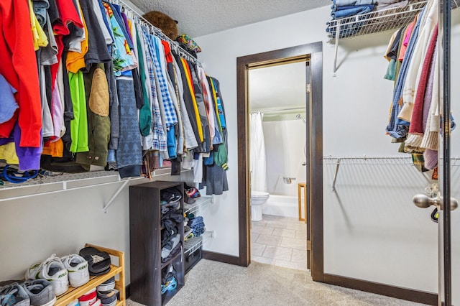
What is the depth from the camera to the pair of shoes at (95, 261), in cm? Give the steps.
Edge pixels: (79, 254), (109, 254)
Actual size across the view: about 16.3 cm
Apparent size = 109 - 79 = 30 px
Focal length: about 210 px
Depth = focal length * actual size / apparent size = 210 * 16.3 / 30 = 114.1 cm
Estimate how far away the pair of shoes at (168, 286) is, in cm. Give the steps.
Edge pixels: (161, 289), (177, 282)
Actual size across the view: about 13.4 cm
Apparent size = sqrt((177 - 161)^2 + (289 - 282)^2) = 17 px
Depth = focal length * actual size / apparent size = 210 * 13.4 / 17 = 165.5 cm
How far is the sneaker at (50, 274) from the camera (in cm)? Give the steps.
Edge pixels: (30, 266), (68, 288)
Actual size across the view: about 20.3 cm
Apparent size = sqrt((68 - 30)^2 + (288 - 266)^2) = 44 px
Depth = focal length * actual size / apparent size = 210 * 20.3 / 44 = 96.9 cm
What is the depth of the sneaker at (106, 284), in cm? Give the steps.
Edge pixels: (96, 290), (114, 279)
Actual size across the view: about 12.0 cm
Apparent size = sqrt((114 - 96)^2 + (290 - 279)^2) = 21 px
Depth = focal length * actual size / apparent size = 210 * 12.0 / 21 = 120.0 cm
